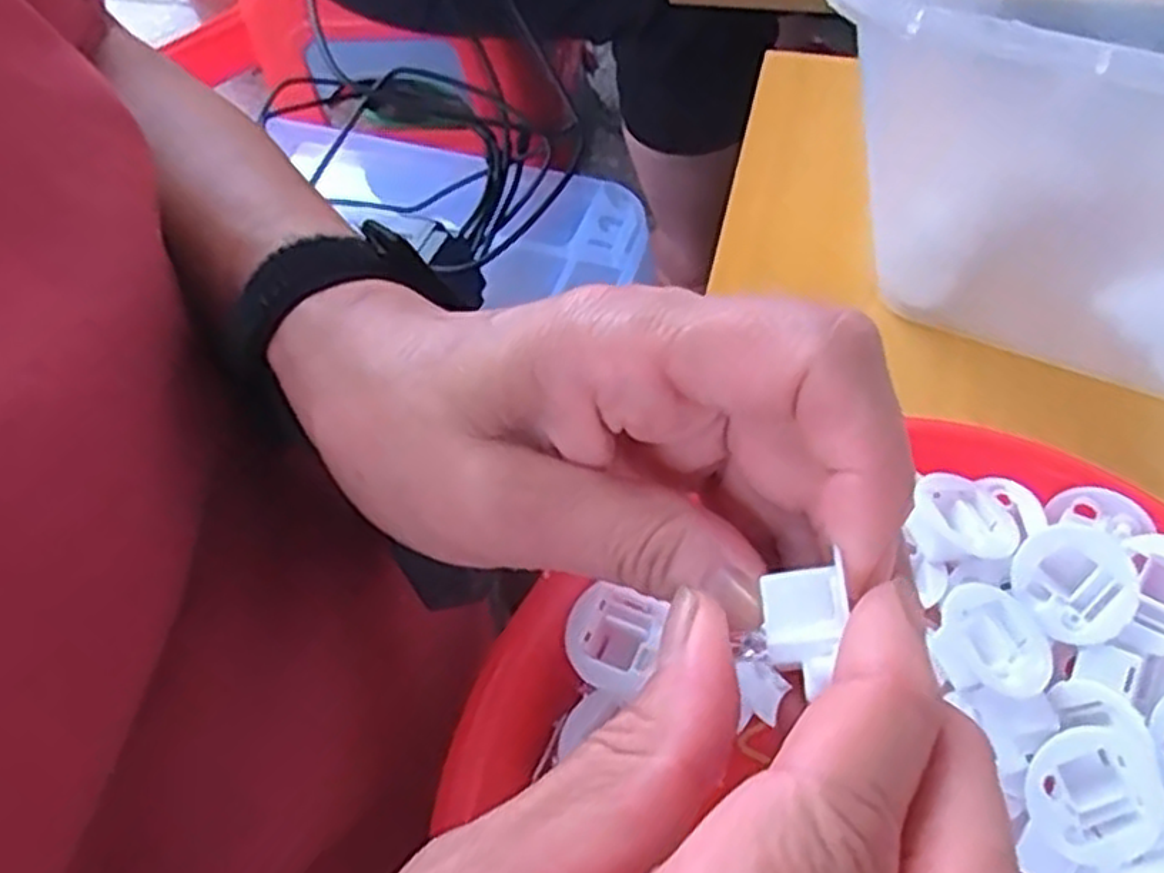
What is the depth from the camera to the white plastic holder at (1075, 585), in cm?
26.3
